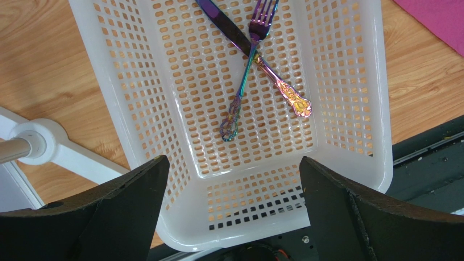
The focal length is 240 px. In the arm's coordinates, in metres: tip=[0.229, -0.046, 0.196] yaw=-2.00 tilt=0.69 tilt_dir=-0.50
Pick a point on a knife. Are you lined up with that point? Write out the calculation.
Knife: at (300, 103)
Spot straight below the gripper: (227, 121)
Gap right in the image: about 0.101 m
Gap up in the image: about 0.026 m
Image right, in the arm's axes = (cos(yaw), sin(yaw)) = (cos(-2.00), sin(-2.00)) = (-0.416, -0.909)
Image up, in the arm's axes = (-sin(yaw), cos(yaw)) = (0.909, -0.416)
Move = gap right * image right + gap up * image up = 0.101 * (-0.416, -0.909) + 0.026 * (0.909, -0.416) = (-0.018, -0.103) m
New position = tip + move = (0.229, -0.046) + (-0.018, -0.103) = (0.211, -0.149) m
Length of the move = sqrt((-0.018)^2 + (-0.103)^2) = 0.105 m
Lined up (within 0.02 m)? 0.105 >= 0.02, so no
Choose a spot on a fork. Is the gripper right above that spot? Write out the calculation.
Fork: at (261, 18)
Spot straight below the gripper: (227, 121)
Gap right in the image: about 0.042 m
Gap up in the image: about 0.135 m
Image right, in the arm's axes = (cos(yaw), sin(yaw)) = (cos(-2.00), sin(-2.00)) = (-0.416, -0.909)
Image up, in the arm's axes = (-sin(yaw), cos(yaw)) = (0.909, -0.416)
Move = gap right * image right + gap up * image up = 0.042 * (-0.416, -0.909) + 0.135 * (0.909, -0.416) = (0.105, -0.094) m
New position = tip + move = (0.229, -0.046) + (0.105, -0.094) = (0.334, -0.140) m
Length of the move = sqrt(0.105^2 + (-0.094)^2) = 0.141 m
Lined up (within 0.02 m)? 0.141 >= 0.02, so no
